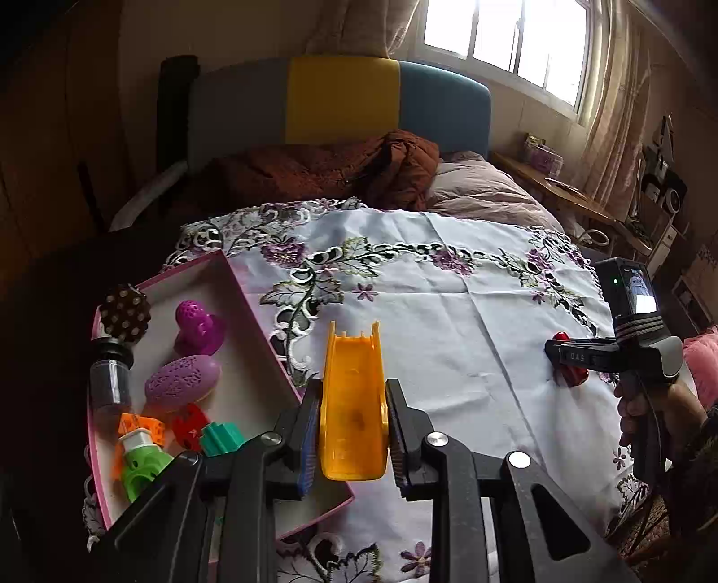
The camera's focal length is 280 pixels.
depth of the red container located at <572, 376>
(in millimetres) Format: JSON

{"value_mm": 242}

Please determine whether the brown blanket located at <341, 171> is closer to the camera than the wooden side table located at <545, 184>. Format: JSON

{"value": true}

How far is the wooden side table located at <545, 184> away from the purple egg-shaped toy located at <183, 382> in millimetres? Format: JSON

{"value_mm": 1213}

So which is further, the magenta mushroom-shaped toy located at <200, 326> or the pale pillow located at <485, 189>? Format: JSON

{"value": "pale pillow"}

